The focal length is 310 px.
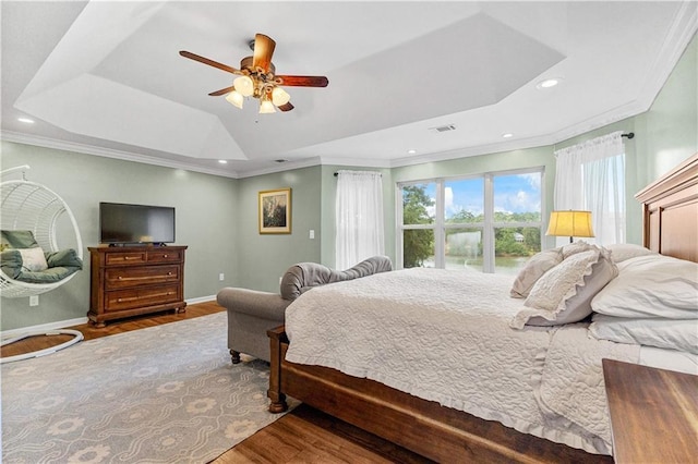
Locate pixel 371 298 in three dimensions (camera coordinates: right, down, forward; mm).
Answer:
(130, 391, 1831)

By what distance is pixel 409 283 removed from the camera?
7.60 ft

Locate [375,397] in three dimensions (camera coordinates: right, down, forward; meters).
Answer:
(0.14, 0.89, 1.69)

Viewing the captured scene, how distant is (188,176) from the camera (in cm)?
526

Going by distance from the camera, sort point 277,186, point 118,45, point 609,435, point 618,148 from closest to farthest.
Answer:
point 609,435, point 118,45, point 618,148, point 277,186

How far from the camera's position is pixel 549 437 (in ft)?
3.97

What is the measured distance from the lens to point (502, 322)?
1393 millimetres

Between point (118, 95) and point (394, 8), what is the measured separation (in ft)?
9.80

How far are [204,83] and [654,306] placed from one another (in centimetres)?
365

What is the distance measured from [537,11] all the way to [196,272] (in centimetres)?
547

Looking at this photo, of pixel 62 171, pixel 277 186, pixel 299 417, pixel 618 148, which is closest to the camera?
pixel 299 417

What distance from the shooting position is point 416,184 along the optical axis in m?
5.06

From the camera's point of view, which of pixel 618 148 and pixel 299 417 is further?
pixel 618 148

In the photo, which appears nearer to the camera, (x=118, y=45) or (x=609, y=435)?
(x=609, y=435)

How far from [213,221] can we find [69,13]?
4.10 m

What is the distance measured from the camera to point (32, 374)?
8.48ft

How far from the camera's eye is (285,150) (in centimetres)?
440

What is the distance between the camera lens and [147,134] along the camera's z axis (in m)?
3.98

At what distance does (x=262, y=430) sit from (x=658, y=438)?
1.85m

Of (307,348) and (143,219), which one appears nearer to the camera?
(307,348)

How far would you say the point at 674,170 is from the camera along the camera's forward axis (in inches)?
64.5

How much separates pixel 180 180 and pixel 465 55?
15.1 ft

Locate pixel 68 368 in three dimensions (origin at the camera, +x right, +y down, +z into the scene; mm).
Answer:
(-2405, 1172, 2688)
